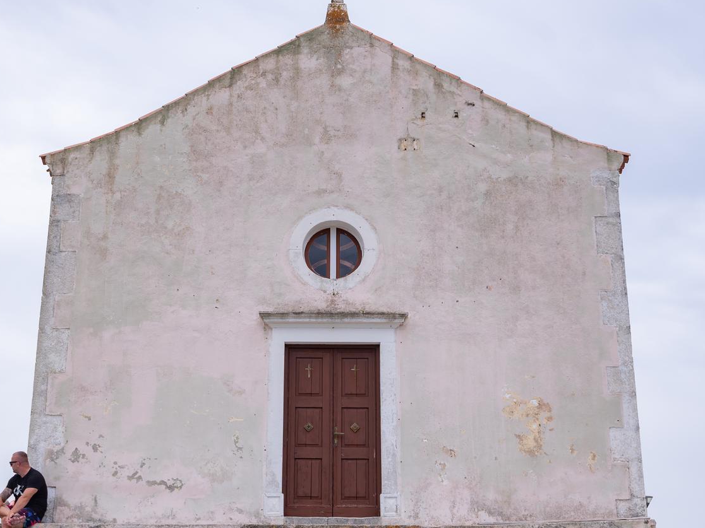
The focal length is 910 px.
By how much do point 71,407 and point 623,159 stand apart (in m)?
7.23

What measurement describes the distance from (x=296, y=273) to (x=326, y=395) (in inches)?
58.4

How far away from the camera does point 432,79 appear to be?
38.1 ft

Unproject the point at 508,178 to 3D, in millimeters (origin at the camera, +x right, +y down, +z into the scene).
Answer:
(1907, -1047, 11270)

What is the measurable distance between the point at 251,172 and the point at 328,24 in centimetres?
225

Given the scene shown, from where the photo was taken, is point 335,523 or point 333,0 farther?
point 333,0

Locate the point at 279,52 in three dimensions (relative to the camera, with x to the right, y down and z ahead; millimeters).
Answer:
(-938, -2717, 11706)

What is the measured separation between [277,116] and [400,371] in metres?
3.56

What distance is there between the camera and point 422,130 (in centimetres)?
1141

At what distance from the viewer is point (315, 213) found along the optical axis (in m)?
11.0

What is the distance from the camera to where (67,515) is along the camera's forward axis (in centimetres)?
1002

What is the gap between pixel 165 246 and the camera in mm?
10901

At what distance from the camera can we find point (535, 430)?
10.4m

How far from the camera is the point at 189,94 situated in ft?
37.7

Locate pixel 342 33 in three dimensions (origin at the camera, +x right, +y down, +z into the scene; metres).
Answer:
(-0.14, -2.98, 11.78)

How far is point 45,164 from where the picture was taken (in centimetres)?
1123

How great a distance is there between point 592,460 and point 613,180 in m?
3.41

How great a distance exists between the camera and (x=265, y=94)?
11530 mm

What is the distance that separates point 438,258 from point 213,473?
3.61 metres
